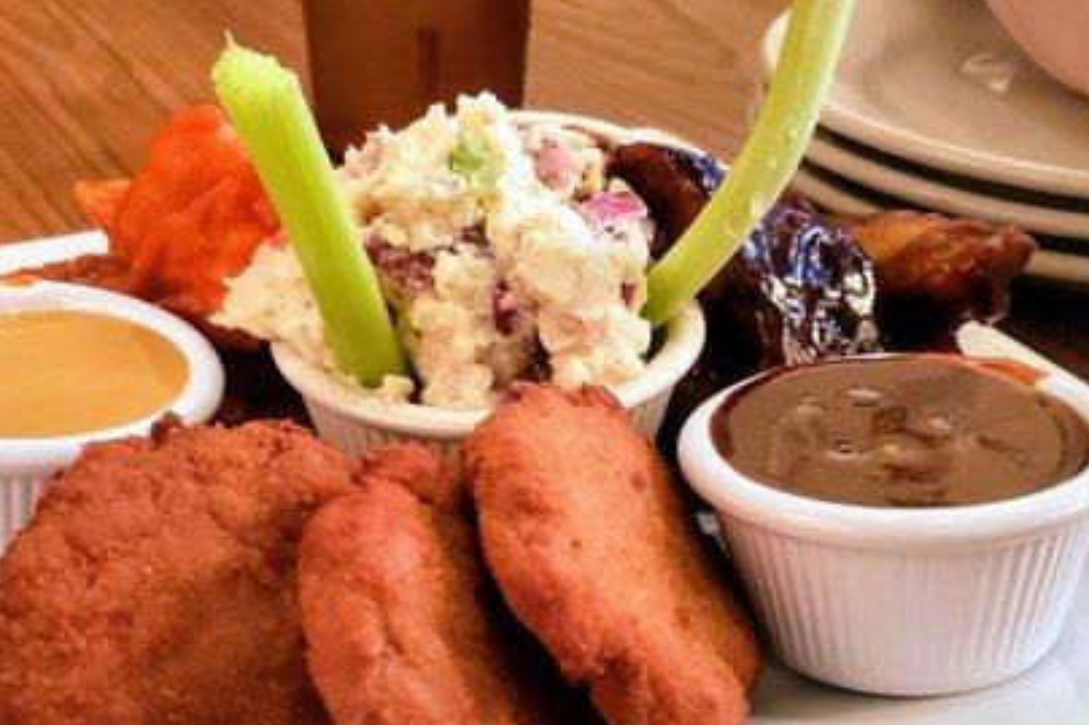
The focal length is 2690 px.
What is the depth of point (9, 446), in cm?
46.8
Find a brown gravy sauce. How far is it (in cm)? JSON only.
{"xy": [901, 432], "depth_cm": 44.8}
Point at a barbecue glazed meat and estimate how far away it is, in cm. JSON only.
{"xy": [828, 273], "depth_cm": 51.4}
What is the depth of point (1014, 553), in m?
0.43
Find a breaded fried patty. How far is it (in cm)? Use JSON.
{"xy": [168, 656], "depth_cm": 40.8}
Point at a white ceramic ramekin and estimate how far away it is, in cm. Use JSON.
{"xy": [912, 564], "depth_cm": 43.1}
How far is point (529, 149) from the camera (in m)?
0.50
